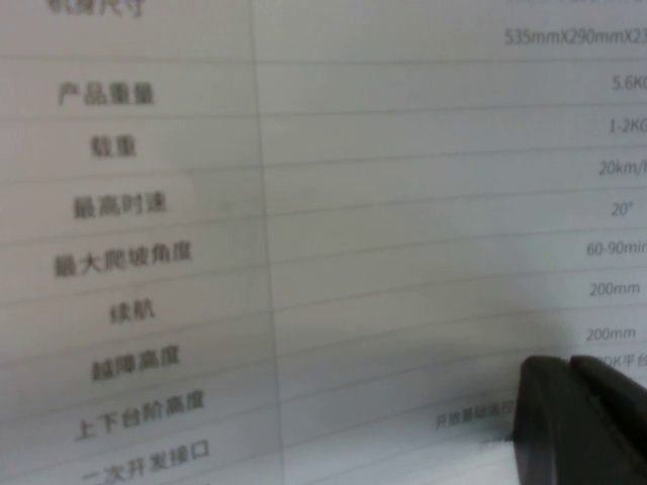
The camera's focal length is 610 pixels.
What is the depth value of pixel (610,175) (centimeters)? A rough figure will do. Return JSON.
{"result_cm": 11}
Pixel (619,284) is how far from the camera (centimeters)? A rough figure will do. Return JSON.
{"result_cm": 12}
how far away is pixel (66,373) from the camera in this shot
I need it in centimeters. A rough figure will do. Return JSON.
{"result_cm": 9}
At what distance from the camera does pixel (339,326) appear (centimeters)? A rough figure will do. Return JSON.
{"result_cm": 10}
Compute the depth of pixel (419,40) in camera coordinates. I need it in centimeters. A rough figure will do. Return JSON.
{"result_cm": 10}
